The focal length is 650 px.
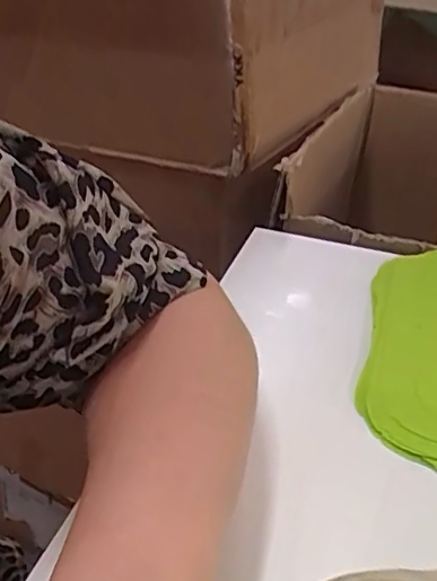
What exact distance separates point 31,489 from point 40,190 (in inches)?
33.73

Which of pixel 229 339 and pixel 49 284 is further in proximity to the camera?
pixel 229 339

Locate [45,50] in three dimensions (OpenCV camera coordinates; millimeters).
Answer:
(-189, -261, 723)

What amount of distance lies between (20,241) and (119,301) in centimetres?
4.9

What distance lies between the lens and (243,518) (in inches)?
12.18

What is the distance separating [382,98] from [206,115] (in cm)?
46.1

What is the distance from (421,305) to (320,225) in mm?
146

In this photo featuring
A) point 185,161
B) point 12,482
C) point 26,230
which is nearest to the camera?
point 26,230

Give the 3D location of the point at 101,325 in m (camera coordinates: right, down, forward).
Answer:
(-0.053, 0.016, 0.290)

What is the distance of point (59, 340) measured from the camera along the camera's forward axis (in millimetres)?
291

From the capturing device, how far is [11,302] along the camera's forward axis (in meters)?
0.27

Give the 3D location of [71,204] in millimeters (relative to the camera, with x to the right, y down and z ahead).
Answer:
(-65, -38, 290)

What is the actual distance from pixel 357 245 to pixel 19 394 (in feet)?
1.23

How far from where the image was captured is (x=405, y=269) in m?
0.54

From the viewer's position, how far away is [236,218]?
0.68 m

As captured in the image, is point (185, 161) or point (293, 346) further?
point (185, 161)

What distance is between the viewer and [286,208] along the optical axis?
2.037 ft

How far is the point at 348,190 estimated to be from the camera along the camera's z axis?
0.87 m

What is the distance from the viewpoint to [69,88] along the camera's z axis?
0.72 metres

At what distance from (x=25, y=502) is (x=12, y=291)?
0.87 meters

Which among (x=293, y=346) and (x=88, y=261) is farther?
(x=293, y=346)

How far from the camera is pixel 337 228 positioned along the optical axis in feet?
1.97

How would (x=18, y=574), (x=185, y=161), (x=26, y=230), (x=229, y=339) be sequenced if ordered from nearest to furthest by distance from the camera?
(x=26, y=230), (x=229, y=339), (x=18, y=574), (x=185, y=161)
